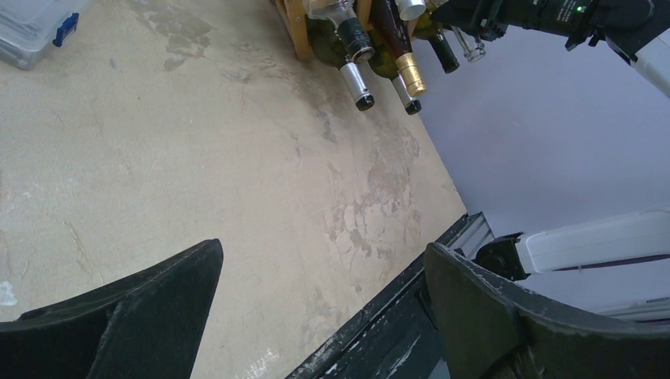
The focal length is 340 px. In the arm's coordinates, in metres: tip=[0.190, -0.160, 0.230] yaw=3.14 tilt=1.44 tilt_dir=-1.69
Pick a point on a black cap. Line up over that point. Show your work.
Black cap: at (363, 104)
Going straight down, the gripper lands at: (157, 322)
Error right in the picture ≈ 0.178 m
Error up in the picture ≈ 0.317 m
Picture right, in the arm's axes = (cos(yaw), sin(yaw)) = (cos(3.14), sin(3.14)) = (-1.000, 0.002)
Picture up, in the arm's axes = (-sin(yaw), cos(yaw)) = (-0.002, -1.000)
Move = error right * picture right + error up * picture up = 0.178 * (-1.000, 0.002) + 0.317 * (-0.002, -1.000) = (-0.179, -0.317) m
New position = tip + move = (0.190, -0.160) + (-0.179, -0.317) = (0.011, -0.477) m
Length of the move = sqrt((-0.179)^2 + (-0.317)^2) = 0.364 m
Lined up already (within 0.02 m)? 0.364 >= 0.02, so no
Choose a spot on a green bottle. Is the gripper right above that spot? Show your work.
Green bottle: at (329, 49)
Going straight down, the gripper lands at: (157, 322)
Error right in the picture ≈ 0.109 m
Error up in the picture ≈ 0.384 m
Picture right, in the arm's axes = (cos(yaw), sin(yaw)) = (cos(3.14), sin(3.14)) = (-1.000, 0.002)
Picture up, in the arm's axes = (-sin(yaw), cos(yaw)) = (-0.002, -1.000)
Move = error right * picture right + error up * picture up = 0.109 * (-1.000, 0.002) + 0.384 * (-0.002, -1.000) = (-0.110, -0.384) m
New position = tip + move = (0.190, -0.160) + (-0.110, -0.384) = (0.080, -0.544) m
Length of the move = sqrt((-0.110)^2 + (-0.384)^2) = 0.399 m
Lined up (within 0.02 m)? 0.399 >= 0.02, so no
